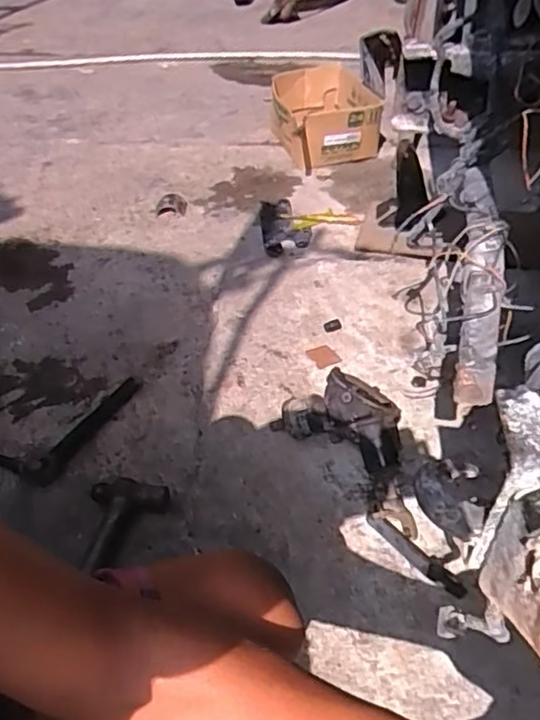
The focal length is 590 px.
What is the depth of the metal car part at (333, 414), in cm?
87.4
